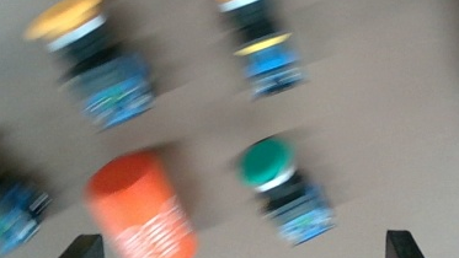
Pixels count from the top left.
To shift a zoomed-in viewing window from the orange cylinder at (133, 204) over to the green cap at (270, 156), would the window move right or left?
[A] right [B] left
[A]
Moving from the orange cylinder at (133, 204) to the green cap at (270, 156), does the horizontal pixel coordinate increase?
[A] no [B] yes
[B]
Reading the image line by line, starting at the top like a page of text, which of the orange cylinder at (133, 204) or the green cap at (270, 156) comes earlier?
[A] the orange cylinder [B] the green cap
[B]
